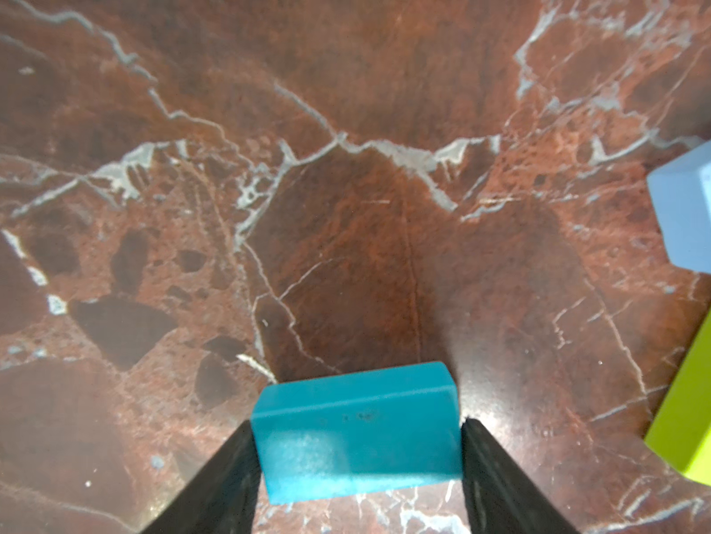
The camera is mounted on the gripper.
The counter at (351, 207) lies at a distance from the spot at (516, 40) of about 6.1 cm.
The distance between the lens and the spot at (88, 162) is 8.8 cm.
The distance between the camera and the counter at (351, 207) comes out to 8.9 cm.
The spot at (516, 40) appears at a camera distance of 8.0 cm.
